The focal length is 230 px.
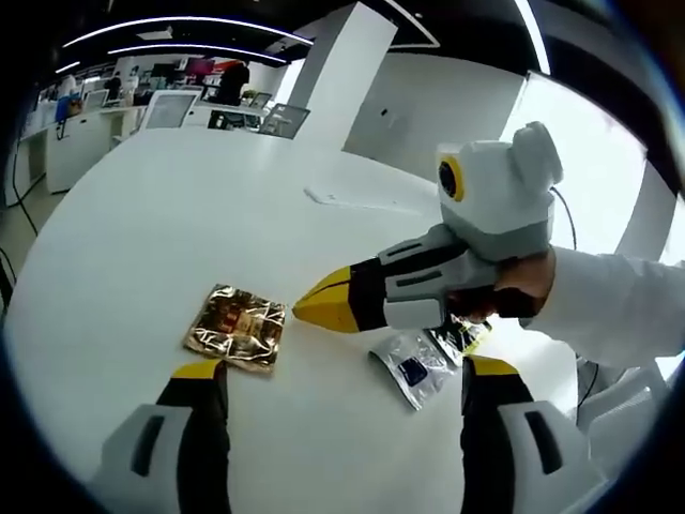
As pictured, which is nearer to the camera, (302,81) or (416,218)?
(416,218)

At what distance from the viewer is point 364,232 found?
0.332 m

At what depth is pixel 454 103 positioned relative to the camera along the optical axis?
2129mm

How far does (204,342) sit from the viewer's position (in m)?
0.118

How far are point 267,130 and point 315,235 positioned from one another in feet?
6.741

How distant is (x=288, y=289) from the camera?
18.8 cm

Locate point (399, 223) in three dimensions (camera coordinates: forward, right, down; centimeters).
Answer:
(42.8, 10.3, -6.6)

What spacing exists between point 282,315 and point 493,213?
6.10 inches

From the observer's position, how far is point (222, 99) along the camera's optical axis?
2.261 m

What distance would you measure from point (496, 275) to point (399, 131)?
3292 mm

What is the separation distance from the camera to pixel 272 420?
9.9 centimetres

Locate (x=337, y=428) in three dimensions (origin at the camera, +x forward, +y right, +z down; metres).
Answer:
(0.108, -0.005, 0.103)

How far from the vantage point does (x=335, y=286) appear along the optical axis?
0.145m

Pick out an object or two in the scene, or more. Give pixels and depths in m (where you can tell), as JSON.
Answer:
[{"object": "crumpled gold foil sachet", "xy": [238, 327], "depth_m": 0.139}, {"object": "clear plastic packet", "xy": [412, 369]}, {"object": "flat white card", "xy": [343, 198], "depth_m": 0.421}, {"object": "white table", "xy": [161, 225], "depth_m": 0.179}]

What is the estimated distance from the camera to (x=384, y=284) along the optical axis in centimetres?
13.3

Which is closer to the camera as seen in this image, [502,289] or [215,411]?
[215,411]

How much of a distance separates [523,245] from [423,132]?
3.078 m

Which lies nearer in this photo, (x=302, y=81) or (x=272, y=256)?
(x=272, y=256)
